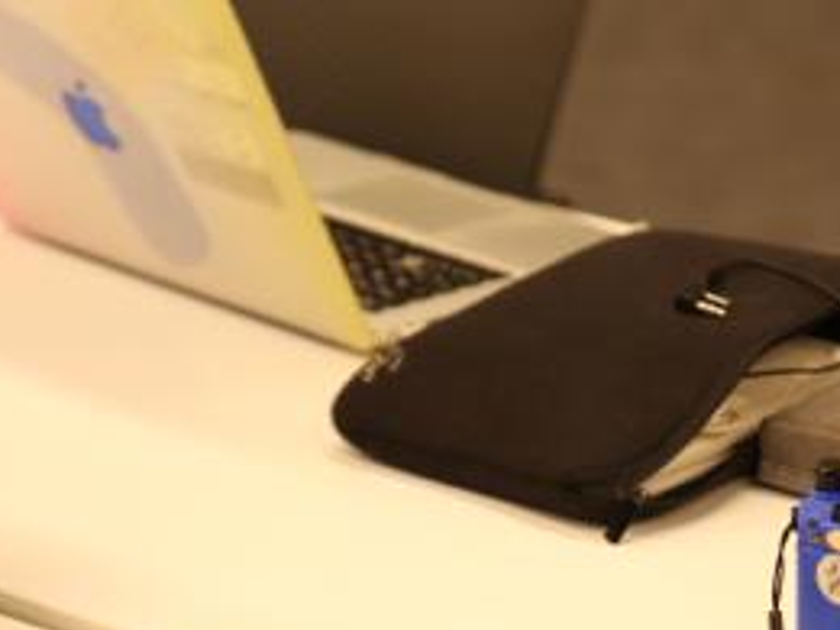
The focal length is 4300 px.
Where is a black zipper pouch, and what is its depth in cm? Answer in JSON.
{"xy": [605, 373], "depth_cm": 213.4}
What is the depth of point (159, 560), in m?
2.06
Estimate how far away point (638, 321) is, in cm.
216.8
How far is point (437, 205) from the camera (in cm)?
250.2
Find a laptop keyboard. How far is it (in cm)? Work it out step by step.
Pixel: (399, 269)
Edge pixels: (334, 247), (495, 276)
Apparent size = √((495 − 334)² + (276 − 247)²) = 164 px
Real size ≈ 9.1 cm
Depth = focal length × real size / apparent size = 4300 × 9.1 / 164 = 238.6 cm
